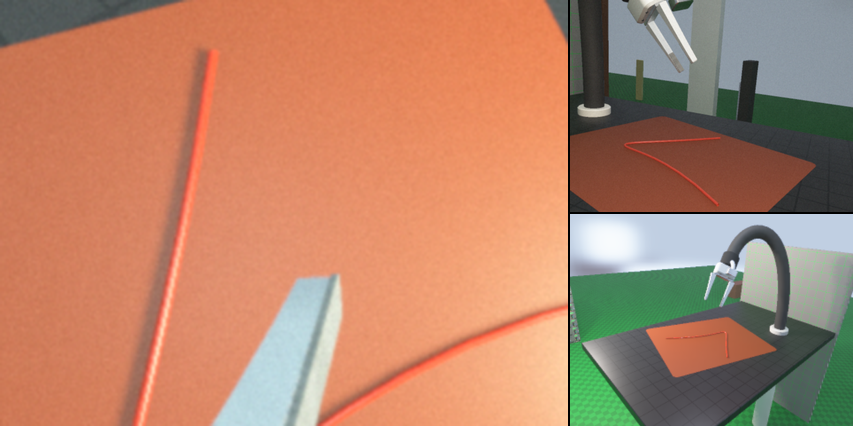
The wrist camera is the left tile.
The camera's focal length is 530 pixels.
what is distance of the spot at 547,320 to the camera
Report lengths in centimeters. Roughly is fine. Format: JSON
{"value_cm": 31}

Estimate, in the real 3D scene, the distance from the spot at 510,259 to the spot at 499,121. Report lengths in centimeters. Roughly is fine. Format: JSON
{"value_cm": 9}

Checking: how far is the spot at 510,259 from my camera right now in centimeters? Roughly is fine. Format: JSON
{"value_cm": 31}

